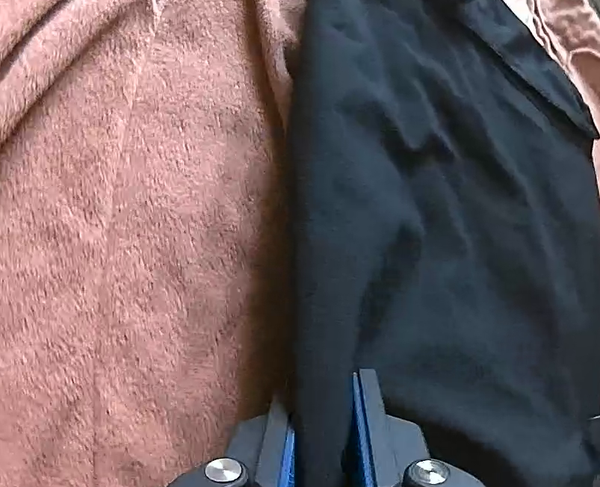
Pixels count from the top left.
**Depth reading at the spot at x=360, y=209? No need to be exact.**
138 mm

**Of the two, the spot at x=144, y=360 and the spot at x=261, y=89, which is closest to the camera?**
the spot at x=144, y=360

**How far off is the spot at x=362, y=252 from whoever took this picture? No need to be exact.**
133 mm

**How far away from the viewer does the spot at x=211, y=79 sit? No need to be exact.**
145 mm

